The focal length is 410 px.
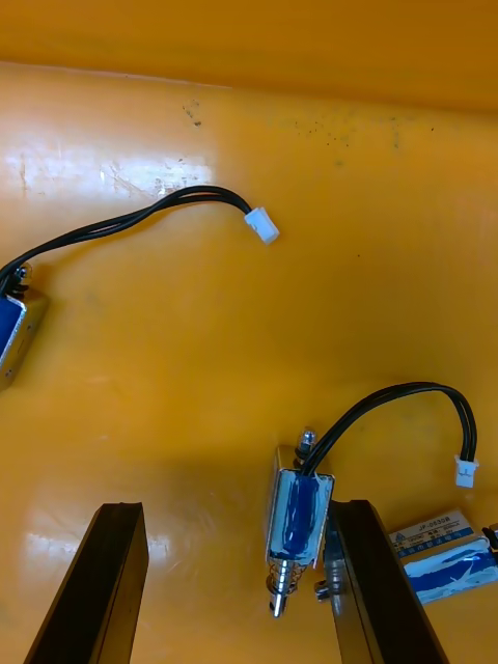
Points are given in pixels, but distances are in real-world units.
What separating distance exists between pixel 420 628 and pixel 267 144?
10.7 cm

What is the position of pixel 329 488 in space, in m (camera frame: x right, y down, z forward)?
(0.025, 0.046, 0.112)

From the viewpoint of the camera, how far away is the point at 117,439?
0.403ft

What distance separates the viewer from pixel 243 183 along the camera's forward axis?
0.107 metres

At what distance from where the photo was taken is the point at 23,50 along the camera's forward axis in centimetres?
9.8

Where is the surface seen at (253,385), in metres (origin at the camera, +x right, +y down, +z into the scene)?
(0.004, 0.019, 0.119)

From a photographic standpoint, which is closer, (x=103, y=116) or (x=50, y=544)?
(x=103, y=116)

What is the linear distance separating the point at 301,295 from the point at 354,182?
33mm

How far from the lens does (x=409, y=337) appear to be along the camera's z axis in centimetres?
11.6

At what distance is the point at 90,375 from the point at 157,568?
0.225 feet

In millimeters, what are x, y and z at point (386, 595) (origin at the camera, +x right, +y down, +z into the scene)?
(27, 50, 74)

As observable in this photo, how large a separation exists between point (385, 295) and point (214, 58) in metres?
0.074

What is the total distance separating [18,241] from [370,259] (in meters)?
0.097

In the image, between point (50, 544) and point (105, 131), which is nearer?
point (105, 131)

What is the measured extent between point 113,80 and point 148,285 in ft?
0.173

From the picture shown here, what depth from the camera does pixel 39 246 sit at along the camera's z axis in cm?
10.1

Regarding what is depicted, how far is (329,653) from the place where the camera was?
139mm

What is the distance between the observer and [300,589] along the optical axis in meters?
0.134

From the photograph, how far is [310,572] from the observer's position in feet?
0.432

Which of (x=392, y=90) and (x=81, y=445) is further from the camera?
(x=81, y=445)

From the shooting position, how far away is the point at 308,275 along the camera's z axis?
113 mm
